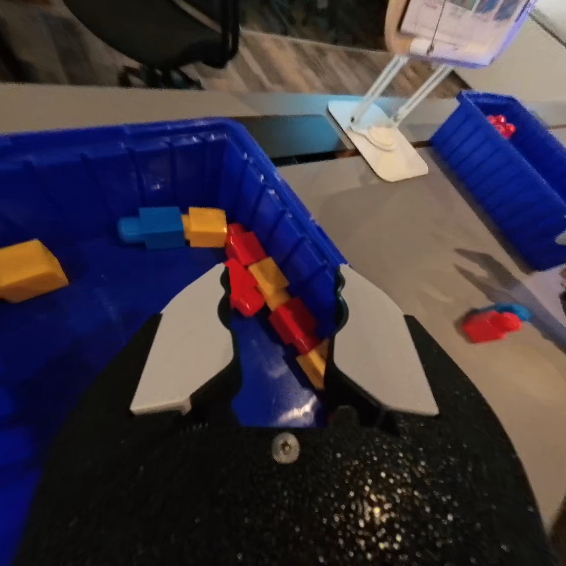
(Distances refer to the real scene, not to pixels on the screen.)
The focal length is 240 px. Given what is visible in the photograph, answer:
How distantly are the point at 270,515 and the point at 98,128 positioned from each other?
24.7cm

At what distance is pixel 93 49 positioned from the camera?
139.2 cm

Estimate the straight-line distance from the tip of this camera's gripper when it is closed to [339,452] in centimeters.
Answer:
10.5

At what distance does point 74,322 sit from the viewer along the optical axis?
206mm

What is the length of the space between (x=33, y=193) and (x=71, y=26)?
86.94 inches

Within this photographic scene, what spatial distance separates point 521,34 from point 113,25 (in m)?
4.37

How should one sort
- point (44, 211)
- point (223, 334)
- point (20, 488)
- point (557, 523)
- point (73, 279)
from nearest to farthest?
1. point (223, 334)
2. point (20, 488)
3. point (44, 211)
4. point (73, 279)
5. point (557, 523)

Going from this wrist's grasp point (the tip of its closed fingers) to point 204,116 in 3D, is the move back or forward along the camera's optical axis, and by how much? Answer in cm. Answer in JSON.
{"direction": "forward", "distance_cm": 22.7}

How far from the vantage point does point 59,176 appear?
0.17 metres

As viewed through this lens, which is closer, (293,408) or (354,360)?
(354,360)

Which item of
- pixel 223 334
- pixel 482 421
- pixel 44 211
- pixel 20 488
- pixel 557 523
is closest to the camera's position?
pixel 482 421

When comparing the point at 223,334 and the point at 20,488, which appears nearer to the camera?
the point at 223,334

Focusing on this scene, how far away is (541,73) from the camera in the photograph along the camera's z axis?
9.006 ft

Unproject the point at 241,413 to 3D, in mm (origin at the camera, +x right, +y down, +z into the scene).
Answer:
(-38, 121, 221)

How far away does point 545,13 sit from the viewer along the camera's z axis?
2.64m

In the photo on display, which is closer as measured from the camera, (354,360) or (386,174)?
(354,360)

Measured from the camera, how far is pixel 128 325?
0.22m

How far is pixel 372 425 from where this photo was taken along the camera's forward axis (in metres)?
0.07

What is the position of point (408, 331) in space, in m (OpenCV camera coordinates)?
(0.045, 0.017, 0.084)

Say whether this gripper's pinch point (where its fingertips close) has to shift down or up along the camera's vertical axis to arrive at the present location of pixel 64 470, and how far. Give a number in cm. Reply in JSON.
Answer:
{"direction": "down", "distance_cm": 4.8}

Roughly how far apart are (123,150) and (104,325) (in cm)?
14.9

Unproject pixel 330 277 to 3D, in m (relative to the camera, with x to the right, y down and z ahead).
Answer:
(0.042, -0.005, 0.208)

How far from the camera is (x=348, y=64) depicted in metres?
2.46

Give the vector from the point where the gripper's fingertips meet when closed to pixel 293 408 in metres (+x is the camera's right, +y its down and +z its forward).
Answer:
(0.011, 0.134, 0.093)

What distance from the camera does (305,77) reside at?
2.06 m

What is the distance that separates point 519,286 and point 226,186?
22.17 inches

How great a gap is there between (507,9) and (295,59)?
240.5 cm
